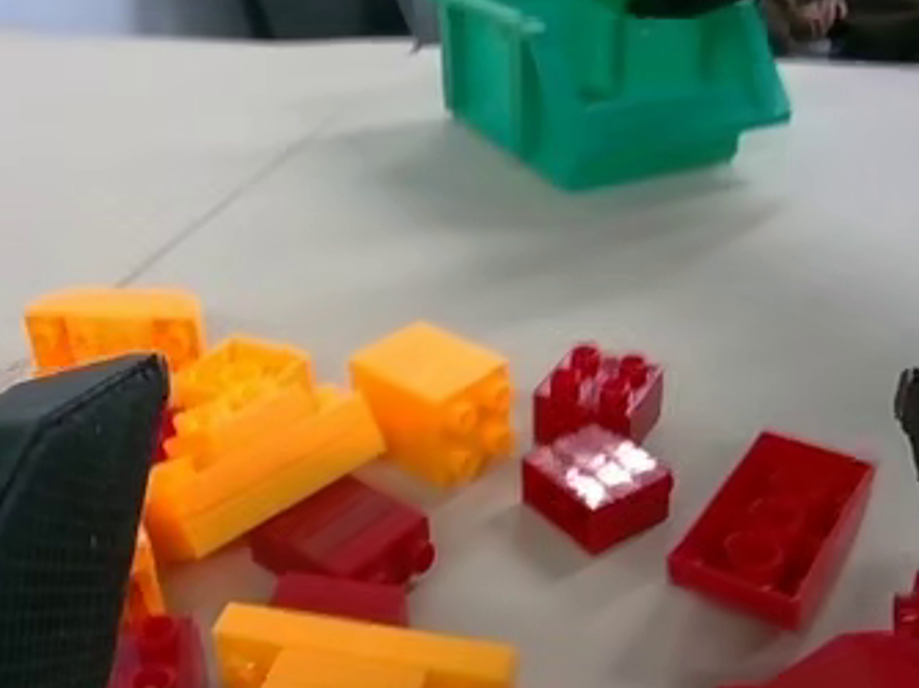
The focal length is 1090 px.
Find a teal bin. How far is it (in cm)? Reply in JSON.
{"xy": [584, 108], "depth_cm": 50.5}
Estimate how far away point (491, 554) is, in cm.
29.6
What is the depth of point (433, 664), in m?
0.22
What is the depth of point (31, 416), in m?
0.08
